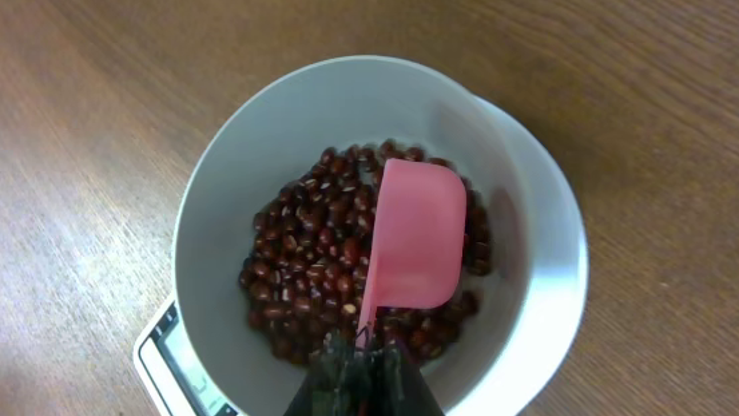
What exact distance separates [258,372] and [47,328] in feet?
0.75

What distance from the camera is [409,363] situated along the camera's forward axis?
78 mm

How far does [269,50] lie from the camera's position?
0.28m

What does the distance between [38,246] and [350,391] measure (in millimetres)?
339

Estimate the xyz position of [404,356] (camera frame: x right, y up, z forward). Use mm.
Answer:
(6, -27, 80)

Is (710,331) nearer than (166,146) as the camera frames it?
Yes

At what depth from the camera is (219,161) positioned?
0.538 ft

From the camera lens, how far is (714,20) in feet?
0.62

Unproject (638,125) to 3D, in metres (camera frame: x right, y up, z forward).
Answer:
(0.120, 0.037, 0.191)

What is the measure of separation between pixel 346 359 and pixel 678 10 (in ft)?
0.73

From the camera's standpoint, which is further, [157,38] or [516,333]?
[157,38]

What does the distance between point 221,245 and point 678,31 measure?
0.22 meters

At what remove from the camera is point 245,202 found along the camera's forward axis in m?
0.18

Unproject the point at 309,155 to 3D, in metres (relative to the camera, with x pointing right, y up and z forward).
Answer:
(-0.026, 0.022, 0.187)

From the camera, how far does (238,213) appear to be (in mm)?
176

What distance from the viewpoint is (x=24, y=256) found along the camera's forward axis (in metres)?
0.32

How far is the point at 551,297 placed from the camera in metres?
0.15

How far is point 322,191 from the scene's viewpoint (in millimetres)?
181

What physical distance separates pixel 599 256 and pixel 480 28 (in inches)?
5.11

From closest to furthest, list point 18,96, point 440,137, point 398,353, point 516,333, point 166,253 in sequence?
point 398,353
point 516,333
point 440,137
point 166,253
point 18,96

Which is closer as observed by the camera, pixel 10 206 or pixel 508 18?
pixel 508 18

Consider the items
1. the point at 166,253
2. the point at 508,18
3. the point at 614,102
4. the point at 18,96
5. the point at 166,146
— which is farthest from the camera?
the point at 18,96

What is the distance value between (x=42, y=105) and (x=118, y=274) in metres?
0.18
